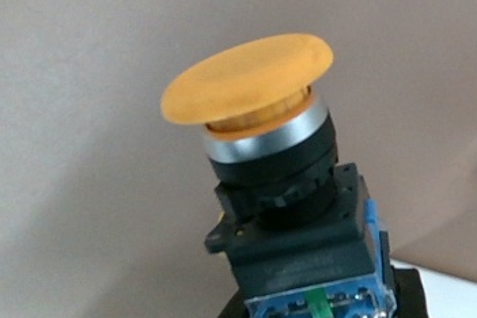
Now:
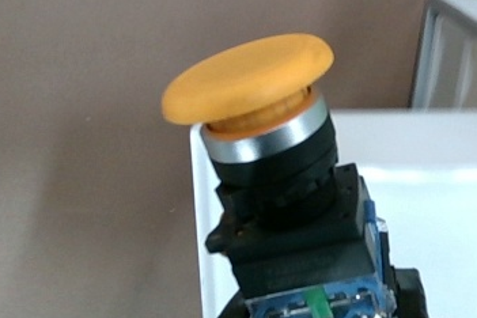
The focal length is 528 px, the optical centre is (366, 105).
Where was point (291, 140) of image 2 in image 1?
moved
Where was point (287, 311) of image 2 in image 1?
moved
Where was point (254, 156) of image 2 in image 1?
moved
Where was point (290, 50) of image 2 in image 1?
moved
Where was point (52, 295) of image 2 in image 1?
out of view
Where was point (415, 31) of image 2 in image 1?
hidden
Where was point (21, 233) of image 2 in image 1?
out of view
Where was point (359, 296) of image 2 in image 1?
moved
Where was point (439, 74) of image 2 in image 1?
out of view
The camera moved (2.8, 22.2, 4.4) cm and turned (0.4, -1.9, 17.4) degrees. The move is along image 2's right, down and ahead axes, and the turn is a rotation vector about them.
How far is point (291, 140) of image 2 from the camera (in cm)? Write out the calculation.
Same point in image 1: it moved, so can't triangulate
Estimated depth ≈ 11.4 cm
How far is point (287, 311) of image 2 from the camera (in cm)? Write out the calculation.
Same point in image 1: it moved, so can't triangulate
Estimated depth ≈ 12.8 cm
